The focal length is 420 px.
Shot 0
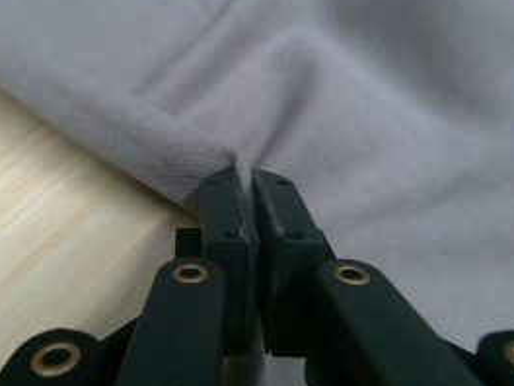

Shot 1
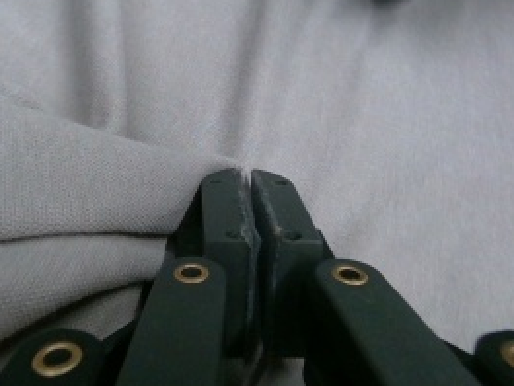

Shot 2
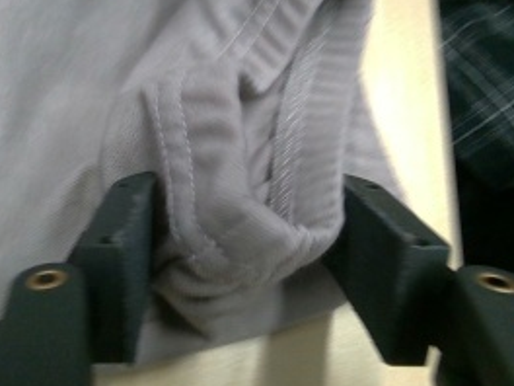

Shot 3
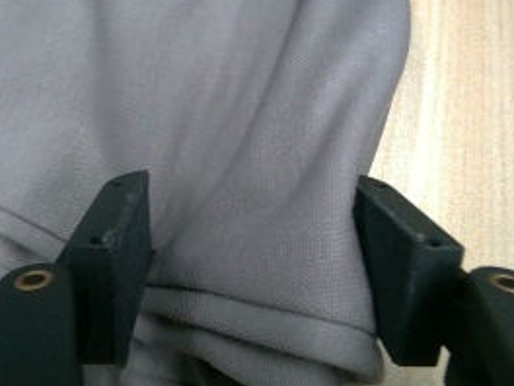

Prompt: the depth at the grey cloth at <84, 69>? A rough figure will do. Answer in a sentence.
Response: The depth of the grey cloth at <84, 69> is 114 millimetres.

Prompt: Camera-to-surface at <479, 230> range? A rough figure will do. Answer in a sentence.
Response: In camera coordinates, the surface at <479, 230> has a depth of 117 millimetres.

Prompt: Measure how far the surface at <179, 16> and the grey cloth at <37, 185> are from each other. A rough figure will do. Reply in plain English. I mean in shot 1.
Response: Straight-line distance, the surface at <179, 16> to the grey cloth at <37, 185>: 87 millimetres.

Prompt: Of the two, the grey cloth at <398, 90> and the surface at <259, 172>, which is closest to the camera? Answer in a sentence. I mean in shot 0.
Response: The grey cloth at <398, 90> and the surface at <259, 172> differ in depth, and the closer of them is the surface at <259, 172>.

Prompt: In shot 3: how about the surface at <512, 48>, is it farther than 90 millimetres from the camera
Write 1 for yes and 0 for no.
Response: 1

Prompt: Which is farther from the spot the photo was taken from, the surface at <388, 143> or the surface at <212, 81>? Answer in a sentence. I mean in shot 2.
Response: Between the surface at <388, 143> and the surface at <212, 81>, the one lying at greater depth is the surface at <388, 143>.

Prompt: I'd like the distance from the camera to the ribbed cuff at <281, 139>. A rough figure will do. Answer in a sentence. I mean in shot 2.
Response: The picture puts the ribbed cuff at <281, 139> at a depth of 96 millimetres.

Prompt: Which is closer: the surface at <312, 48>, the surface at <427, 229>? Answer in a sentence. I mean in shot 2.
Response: Weighing the surface at <312, 48> against the surface at <427, 229> for camera distance, the nearer is the surface at <427, 229>.

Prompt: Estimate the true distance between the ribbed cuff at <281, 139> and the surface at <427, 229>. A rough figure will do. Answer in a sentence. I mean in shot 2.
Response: Going straight from the ribbed cuff at <281, 139> to the surface at <427, 229> covers 35 millimetres.

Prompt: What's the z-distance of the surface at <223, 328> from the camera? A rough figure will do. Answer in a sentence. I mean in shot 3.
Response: The surface at <223, 328> is at a depth of 80 millimetres.

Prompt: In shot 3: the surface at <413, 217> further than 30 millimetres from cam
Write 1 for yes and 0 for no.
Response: 1

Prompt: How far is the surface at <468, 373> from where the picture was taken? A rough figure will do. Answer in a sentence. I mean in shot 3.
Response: The surface at <468, 373> is at a depth of 68 millimetres.

